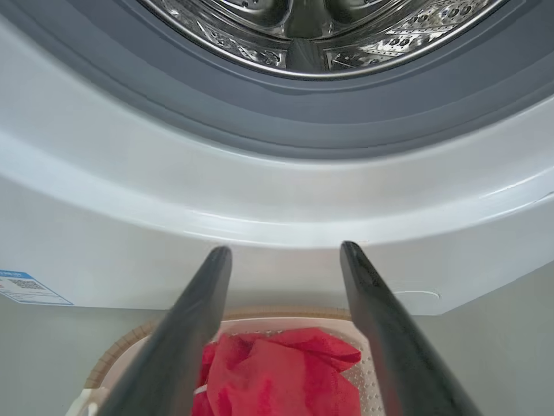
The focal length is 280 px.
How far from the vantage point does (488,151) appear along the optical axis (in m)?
0.16

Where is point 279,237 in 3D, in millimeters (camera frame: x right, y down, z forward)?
(1, 23, 221)

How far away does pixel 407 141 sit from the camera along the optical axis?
153 millimetres

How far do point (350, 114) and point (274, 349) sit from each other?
205 millimetres

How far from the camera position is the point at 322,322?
28.5 centimetres

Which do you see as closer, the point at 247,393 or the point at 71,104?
the point at 71,104

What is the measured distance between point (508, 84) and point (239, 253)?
0.20m

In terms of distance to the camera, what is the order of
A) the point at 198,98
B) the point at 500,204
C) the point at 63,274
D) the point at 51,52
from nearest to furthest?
the point at 51,52
the point at 198,98
the point at 500,204
the point at 63,274

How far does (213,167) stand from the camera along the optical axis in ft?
0.56

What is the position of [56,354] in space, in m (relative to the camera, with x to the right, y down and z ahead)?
(-0.257, 0.170, 0.337)

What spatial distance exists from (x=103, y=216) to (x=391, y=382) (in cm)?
18.3

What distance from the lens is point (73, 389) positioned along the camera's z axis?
1.052ft

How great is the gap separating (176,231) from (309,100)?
0.13 metres

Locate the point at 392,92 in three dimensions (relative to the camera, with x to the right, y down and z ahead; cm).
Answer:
(7.3, -7.3, 17.4)

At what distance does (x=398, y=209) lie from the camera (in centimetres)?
20.8

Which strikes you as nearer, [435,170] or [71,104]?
[71,104]

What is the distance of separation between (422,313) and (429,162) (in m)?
0.31

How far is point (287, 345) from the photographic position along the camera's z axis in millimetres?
280

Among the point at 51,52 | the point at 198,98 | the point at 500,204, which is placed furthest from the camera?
the point at 500,204

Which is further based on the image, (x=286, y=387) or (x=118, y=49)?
(x=286, y=387)

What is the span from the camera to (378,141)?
155 mm

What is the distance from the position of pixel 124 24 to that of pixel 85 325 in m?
0.36

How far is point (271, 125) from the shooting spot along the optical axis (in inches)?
6.12
